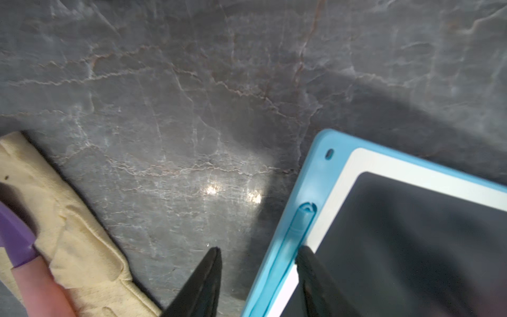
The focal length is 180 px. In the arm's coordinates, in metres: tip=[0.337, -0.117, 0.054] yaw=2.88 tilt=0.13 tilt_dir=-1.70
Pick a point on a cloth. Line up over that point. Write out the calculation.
Cloth: at (88, 265)
Spot straight below the gripper: (255, 208)
Gap right in the picture ≈ -0.141 m
Gap up in the picture ≈ -0.051 m
Picture right, in the arm's axes = (cos(yaw), sin(yaw)) = (cos(2.88), sin(2.88)) = (-0.966, 0.259)
Picture up, in the arm's axes = (-sin(yaw), cos(yaw)) = (-0.259, -0.966)
Move = gap right · picture right + gap up · picture up = -0.141 · (-0.966, 0.259) + (-0.051) · (-0.259, -0.966) = (0.149, 0.013) m
Target = tip + move = (0.337, -0.117) + (0.149, 0.013) = (0.486, -0.104) m
Distance to move = √(0.149² + 0.013²) = 0.150 m
Lined up before the move (within 0.02 m)? 0.150 ≥ 0.02, so no
